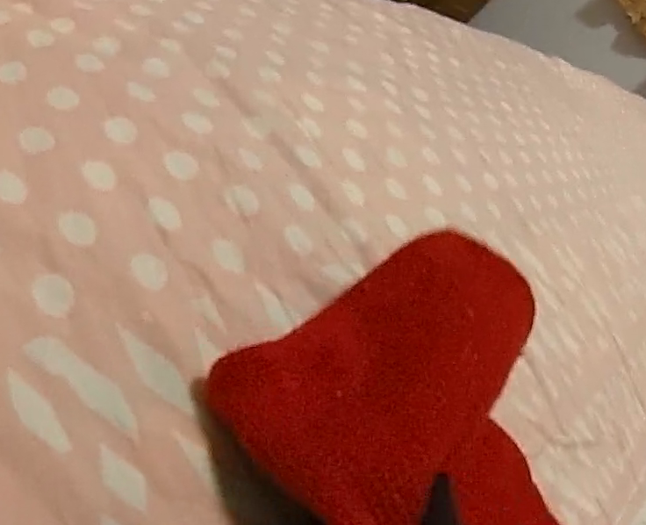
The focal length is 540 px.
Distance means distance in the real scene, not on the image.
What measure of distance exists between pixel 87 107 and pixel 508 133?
10.21 inches

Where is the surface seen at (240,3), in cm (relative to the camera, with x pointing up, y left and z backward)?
(12.6, 4.2, -23.7)

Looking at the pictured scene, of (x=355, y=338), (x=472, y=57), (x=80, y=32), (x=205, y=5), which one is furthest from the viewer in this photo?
(x=472, y=57)

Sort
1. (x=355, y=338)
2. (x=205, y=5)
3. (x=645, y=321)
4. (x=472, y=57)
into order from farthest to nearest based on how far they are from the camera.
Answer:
(x=472, y=57) > (x=645, y=321) > (x=205, y=5) > (x=355, y=338)

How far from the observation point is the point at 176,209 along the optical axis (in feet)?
0.458

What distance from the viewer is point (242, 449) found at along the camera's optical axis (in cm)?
11.1

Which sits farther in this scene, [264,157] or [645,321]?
[645,321]

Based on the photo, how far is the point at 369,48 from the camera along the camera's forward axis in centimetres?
27.6

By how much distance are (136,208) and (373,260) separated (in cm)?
7.7

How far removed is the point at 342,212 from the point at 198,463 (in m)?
0.100

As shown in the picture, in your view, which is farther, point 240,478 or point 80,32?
point 80,32

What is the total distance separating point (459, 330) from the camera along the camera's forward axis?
133mm

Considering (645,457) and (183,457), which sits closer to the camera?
(183,457)

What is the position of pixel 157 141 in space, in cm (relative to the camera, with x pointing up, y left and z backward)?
(3.6, 4.9, -15.0)

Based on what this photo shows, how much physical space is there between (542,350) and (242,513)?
15.1 centimetres

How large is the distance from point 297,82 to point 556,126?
0.268m

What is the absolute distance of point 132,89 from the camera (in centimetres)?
15.7

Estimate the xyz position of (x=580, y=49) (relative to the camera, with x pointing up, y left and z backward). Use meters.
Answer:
(0.889, -0.978, -1.842)

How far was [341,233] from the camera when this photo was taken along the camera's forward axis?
172 millimetres

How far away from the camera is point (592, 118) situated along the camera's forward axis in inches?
19.87

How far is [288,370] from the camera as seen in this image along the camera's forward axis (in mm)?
115

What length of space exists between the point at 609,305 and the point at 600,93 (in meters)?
0.497

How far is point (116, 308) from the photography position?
0.114 meters
